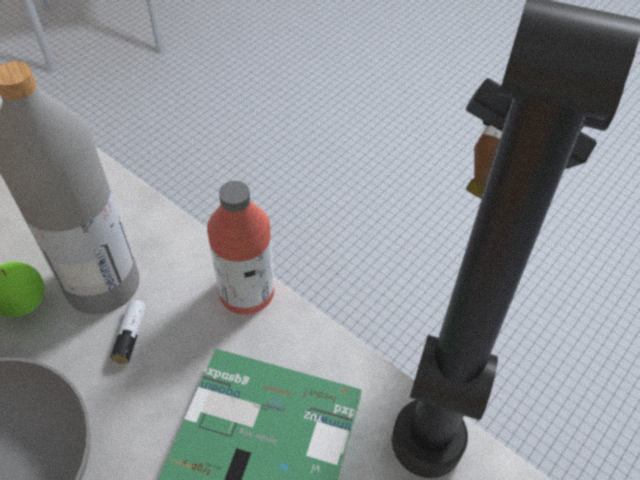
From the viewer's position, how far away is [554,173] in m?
0.41

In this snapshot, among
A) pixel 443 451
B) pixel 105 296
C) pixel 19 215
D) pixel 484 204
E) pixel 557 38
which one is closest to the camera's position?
pixel 557 38

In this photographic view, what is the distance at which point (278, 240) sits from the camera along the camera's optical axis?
6.348 ft

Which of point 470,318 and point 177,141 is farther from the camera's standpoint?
point 177,141

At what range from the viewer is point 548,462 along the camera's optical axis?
1.56m

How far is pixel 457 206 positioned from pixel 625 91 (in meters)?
0.85

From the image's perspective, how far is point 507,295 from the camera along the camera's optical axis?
0.47 m

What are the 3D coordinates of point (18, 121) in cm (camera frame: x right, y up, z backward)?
(-25.5, 10.0, -56.8)

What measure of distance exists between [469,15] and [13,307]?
7.528 feet

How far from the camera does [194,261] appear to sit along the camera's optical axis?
32.36 inches

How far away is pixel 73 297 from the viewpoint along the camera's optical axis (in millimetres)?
752

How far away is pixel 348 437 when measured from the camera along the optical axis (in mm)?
669

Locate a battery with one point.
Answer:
(128, 332)

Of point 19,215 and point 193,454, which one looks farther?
point 19,215

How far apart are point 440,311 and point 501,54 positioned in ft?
3.78

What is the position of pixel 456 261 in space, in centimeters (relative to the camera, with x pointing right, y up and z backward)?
(38.6, -6.1, -190.1)

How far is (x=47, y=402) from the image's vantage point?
2.241ft

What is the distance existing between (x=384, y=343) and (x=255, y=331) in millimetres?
1017
